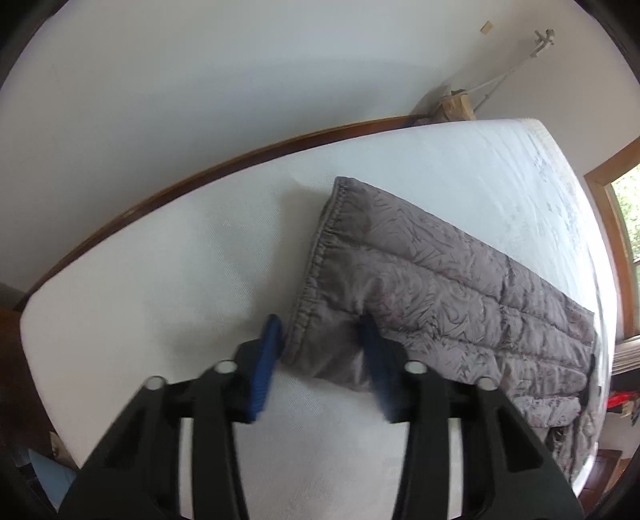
Between the surface at (301, 412) and the surface at (163, 297), what's the distance?
1) 6.6 inches
2) 3.7 inches
3) 11.9 inches
Answer: 2
Does the white bed at (140, 280) lie farther from the camera than the surface at (143, 155)?
1) Yes
2) No
Answer: 2
Find the depth of the surface at (155, 443).
1) 1.6 inches
2) 0.8 inches
3) 0.4 inches
4) 3.2 inches
Answer: 1
I'd like the distance from the camera to the surface at (261, 179).
1) 1.3 inches
2) 2.6 inches
3) 5.5 inches
4) 0.6 inches
Answer: 3
Does the camera see the surface at (487, 165) at a greater distance than the elastic cuff at (316, 260)?
1) No
2) Yes
Answer: 2
how far away is the surface at (479, 272) from the camera in this shot
1) 1.3 inches
2) 5.6 inches
3) 11.6 inches
4) 2.7 inches
Answer: 2
8 inches: is the surface at (163, 297) farther than that from the camera?
1) No
2) Yes
Answer: 1
What depth would a depth sensor at the camera report for the surface at (301, 412)?
1) 4.4 inches
2) 8.3 inches
Answer: 1
